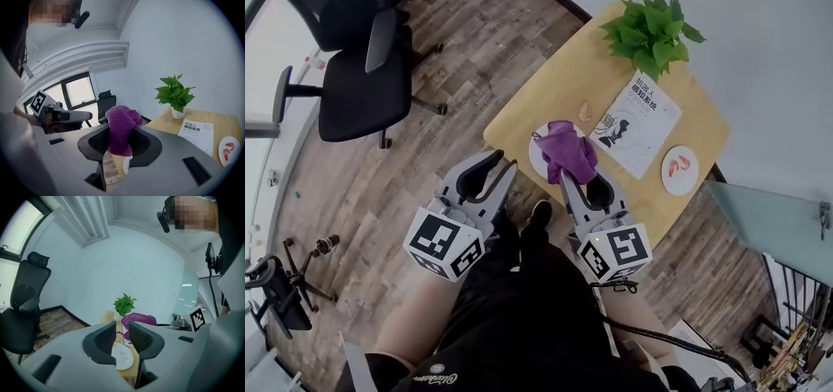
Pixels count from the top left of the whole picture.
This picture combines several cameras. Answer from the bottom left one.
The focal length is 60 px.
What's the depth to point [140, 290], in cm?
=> roughly 103.6 cm
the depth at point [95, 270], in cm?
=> roughly 105.7 cm
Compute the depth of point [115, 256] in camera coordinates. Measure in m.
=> roughly 1.033 m
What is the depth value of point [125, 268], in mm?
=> roughly 1033 mm
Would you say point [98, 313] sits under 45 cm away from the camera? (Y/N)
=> N
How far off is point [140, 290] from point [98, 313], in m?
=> roughly 0.933 m
